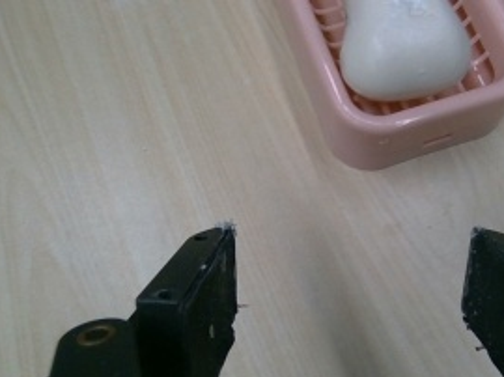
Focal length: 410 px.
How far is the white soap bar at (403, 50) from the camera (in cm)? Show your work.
Physical size: about 4.8 cm
Edges: (342, 50), (469, 50)
Size in pixels = 469 - 342 = 127 px
Distance from the camera = focal length * physical size / size in pixels = 410 * 4.8 / 127 = 15.5 cm
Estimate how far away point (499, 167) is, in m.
0.187
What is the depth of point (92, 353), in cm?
6.2
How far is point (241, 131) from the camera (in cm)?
19.3
